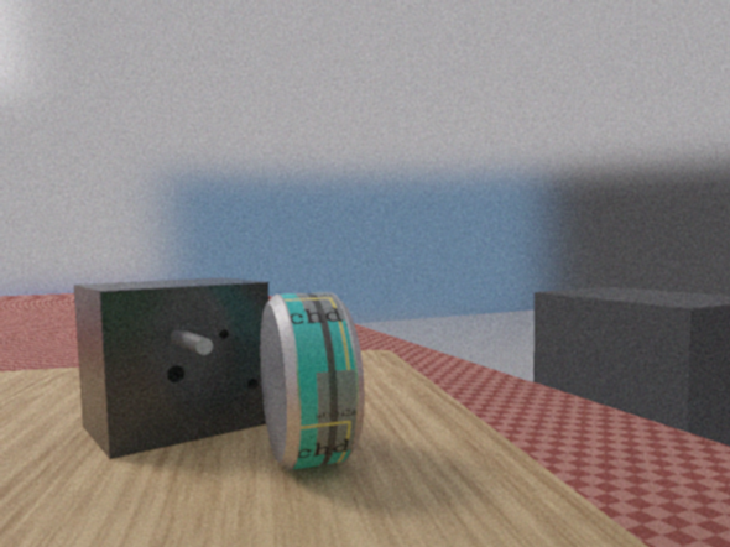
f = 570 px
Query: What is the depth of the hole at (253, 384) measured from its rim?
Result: 0.7 cm
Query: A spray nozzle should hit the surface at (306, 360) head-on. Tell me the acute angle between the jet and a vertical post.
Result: 68 degrees
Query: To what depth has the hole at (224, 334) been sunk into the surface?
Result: 0.7 cm
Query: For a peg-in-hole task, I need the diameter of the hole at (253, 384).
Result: 0.7 cm
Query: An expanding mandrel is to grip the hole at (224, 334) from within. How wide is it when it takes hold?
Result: 0.6 cm
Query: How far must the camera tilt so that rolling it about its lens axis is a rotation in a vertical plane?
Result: 3 degrees
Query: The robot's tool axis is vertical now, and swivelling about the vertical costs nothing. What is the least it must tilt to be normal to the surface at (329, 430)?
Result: 70 degrees
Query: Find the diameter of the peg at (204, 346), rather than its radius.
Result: 0.8 cm
